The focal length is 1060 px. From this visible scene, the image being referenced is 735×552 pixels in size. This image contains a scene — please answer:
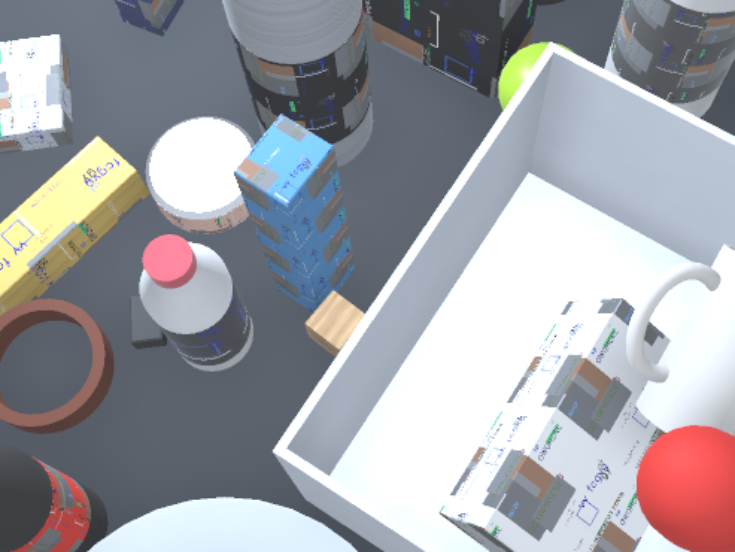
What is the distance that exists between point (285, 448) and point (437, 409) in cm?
19.7

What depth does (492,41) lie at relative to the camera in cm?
75.7

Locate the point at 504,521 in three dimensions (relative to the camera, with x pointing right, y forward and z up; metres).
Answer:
(0.080, 0.619, -0.144)

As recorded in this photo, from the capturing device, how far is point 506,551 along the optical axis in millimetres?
637

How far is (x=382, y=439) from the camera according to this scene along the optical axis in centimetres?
73.7

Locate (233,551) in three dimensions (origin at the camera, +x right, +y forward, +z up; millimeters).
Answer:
(-89, 708, -183)

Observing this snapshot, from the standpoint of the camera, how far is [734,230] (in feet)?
2.296

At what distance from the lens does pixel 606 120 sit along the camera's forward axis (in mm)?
677

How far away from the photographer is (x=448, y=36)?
30.93 inches

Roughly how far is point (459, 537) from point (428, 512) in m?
0.027

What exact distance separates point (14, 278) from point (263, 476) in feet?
0.737

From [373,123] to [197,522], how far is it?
1.082 ft

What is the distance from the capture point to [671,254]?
0.774 metres

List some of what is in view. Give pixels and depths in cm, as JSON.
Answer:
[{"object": "box", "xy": [21, 96], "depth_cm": 81.9}, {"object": "can", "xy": [199, 173], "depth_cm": 78.0}, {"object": "bottle", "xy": [196, 303], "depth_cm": 65.6}]

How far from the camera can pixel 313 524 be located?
0.702m
